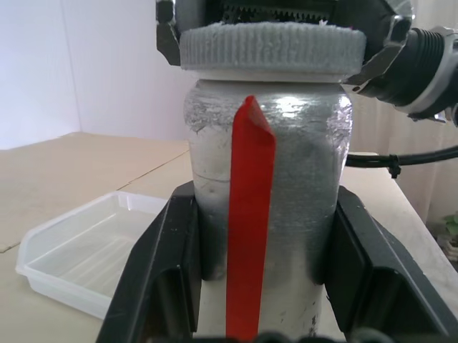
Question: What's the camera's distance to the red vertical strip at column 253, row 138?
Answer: 5.9 cm

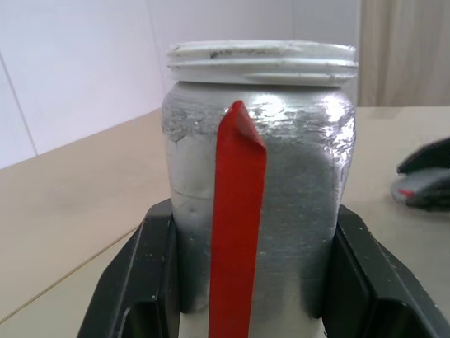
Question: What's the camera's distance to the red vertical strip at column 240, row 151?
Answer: 5.9 cm

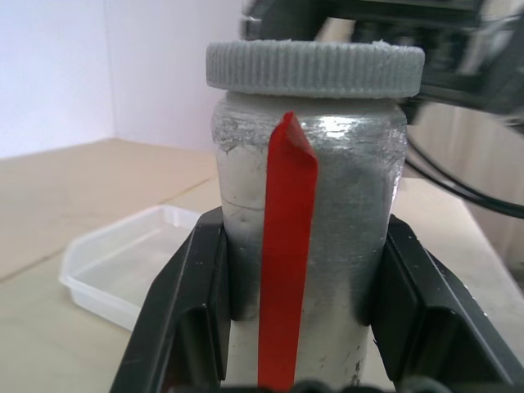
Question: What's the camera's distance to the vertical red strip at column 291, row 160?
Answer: 6.0 cm

